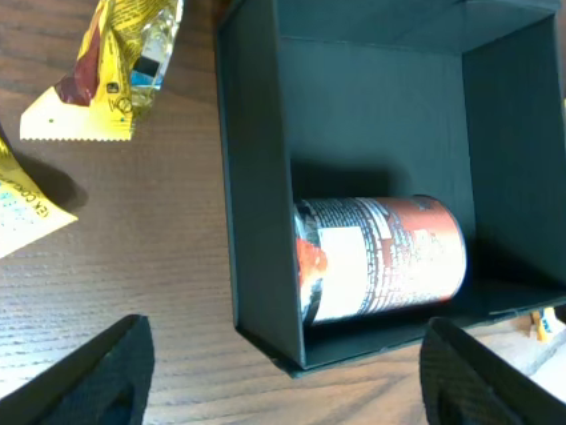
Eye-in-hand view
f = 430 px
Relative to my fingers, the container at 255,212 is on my left.
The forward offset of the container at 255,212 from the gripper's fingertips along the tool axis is 4.8in.
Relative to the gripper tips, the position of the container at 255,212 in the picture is higher.
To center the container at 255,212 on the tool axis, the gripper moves 0.6in to the left and 1.5in down.
